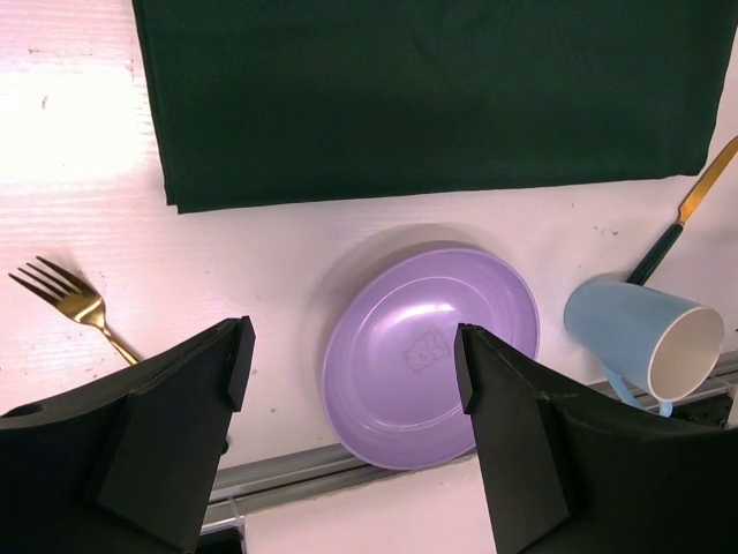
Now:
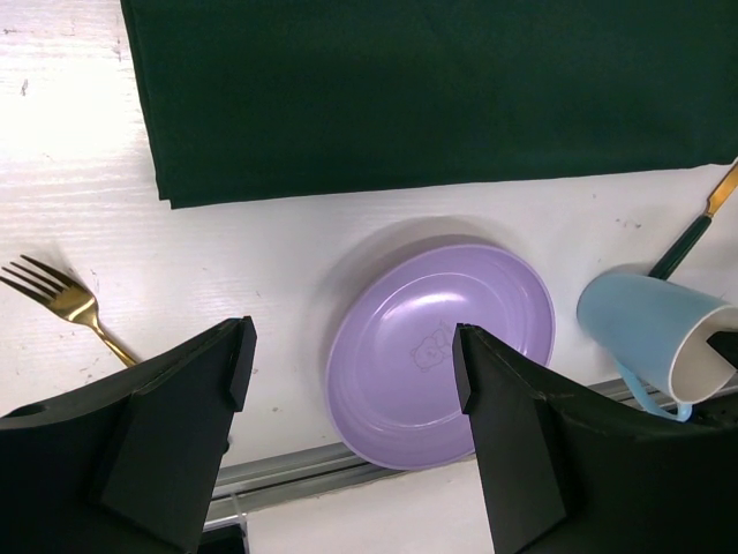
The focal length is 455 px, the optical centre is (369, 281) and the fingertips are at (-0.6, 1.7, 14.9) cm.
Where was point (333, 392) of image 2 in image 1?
[329, 393]
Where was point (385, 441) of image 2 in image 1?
[380, 442]
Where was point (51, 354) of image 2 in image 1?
[58, 355]
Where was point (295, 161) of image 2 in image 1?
[294, 170]
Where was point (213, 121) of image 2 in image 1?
[219, 133]
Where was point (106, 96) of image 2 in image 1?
[120, 109]
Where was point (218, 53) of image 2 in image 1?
[224, 71]
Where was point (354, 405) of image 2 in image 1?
[350, 407]
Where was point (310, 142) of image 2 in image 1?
[308, 153]
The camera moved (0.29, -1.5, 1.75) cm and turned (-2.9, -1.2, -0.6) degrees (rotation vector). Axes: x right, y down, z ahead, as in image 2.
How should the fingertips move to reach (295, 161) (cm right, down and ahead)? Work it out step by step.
In image 1: (294, 170)
Lens distortion: small
Without the rotation = (294, 170) rotated by (2.9, 1.2, 0.6) degrees = (304, 145)
Parallax in y = 145 - 161 = -16 px
Pixels from centre = 145 - 281 = -136 px
Depth = (focal length * move down - pixels from centre * move ahead) / parallax = (455 * (-1.5) - (-136) * 1.75) / (-16) = (-682.5 - (-238)) / (-16) = -444.5 / (-16) = 27.8 cm
Right of the camera = (x - centre x) * depth / focal length = (295 - 369) * 27.8 / 455 = -4.5 cm
Down from the camera = (y - centre y) * depth / focal length = (161 - 281) * 27.8 / 455 = -7.3 cm
From the fingertips = (right, down, depth) - fingertips = (-4.5, -7.3, 27.8) - (-0.6, 1.7, 14.9) = (-3.9, -9.0, 12.9) cm
If I closed now, would that point be between the fingertips? no
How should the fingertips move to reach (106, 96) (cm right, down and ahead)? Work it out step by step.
In image 1: (120, 109)
Lens distortion: small
Without the rotation = (120, 109) rotated by (2.9, 1.2, 0.6) degrees = (129, 82)
Parallax in x = 129 - 106 = 23 px
Pixels from centre = 129 - 369 = -240 px
Depth = (focal length * move right - pixels from centre * move ahead) / parallax = (455 * 0.29 - (-240) * 1.75) / 23 = (131.95 - (-420)) / 23 = 551.95 / 23 = 24.0 cm
Right of the camera ~ -14.1 cm
Down from the camera ~ -9.9 cm
From the fingertips = (right, down, depth) - fingertips = (-14.1, -9.9, 24.0) - (-0.6, 1.7, 14.9) = (-13.5, -11.6, 9.1) cm
If I closed now, would that point be between the fingertips? no
